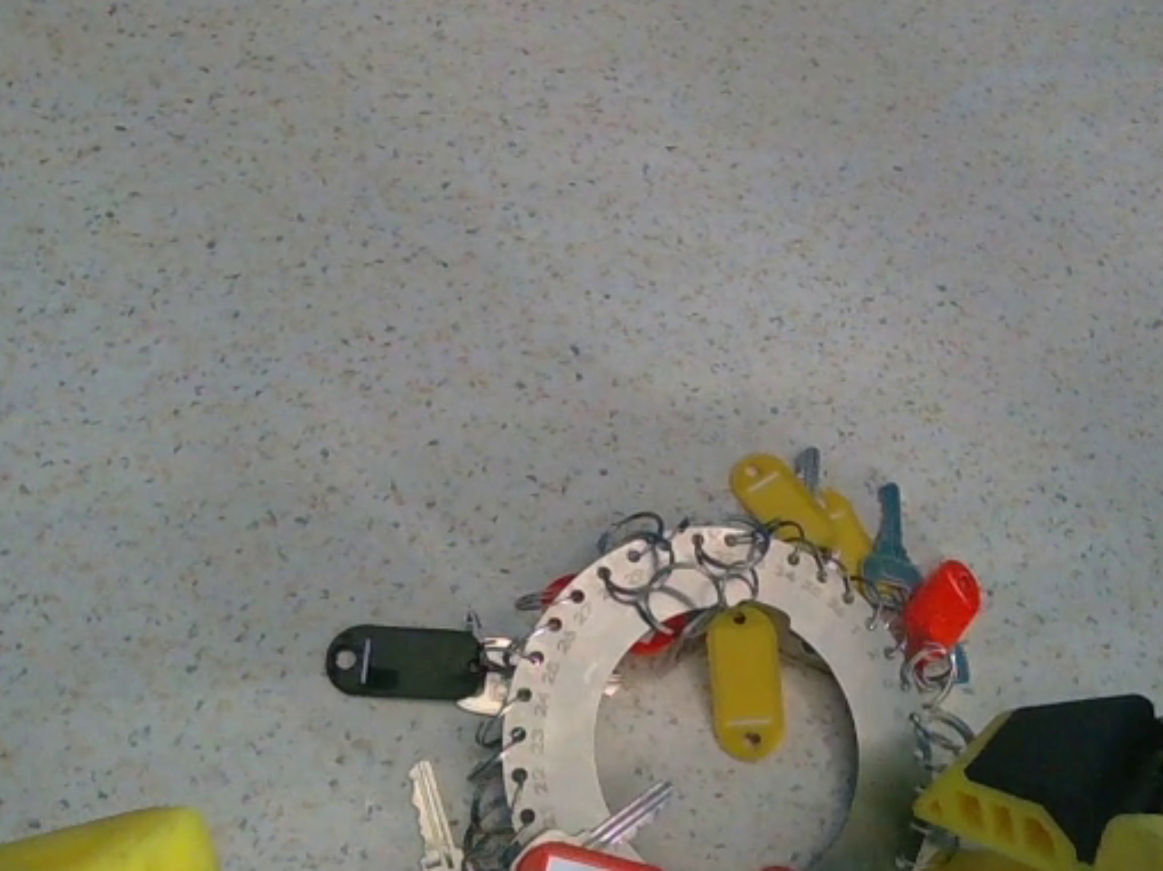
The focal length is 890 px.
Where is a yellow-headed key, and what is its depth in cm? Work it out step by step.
Location: (748, 721)
Edge pixels: (740, 609), (752, 759)
Span in pixels = √((752 − 740)² + (759 − 609)²) = 150 px
Real span ≈ 4.8 cm
Distance from the camera = focal length × real span / span in pixels = 890 × 4.8 / 150 = 28.5 cm
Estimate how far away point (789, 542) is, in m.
0.299
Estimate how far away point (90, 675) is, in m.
0.257
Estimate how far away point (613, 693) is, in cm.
28.6
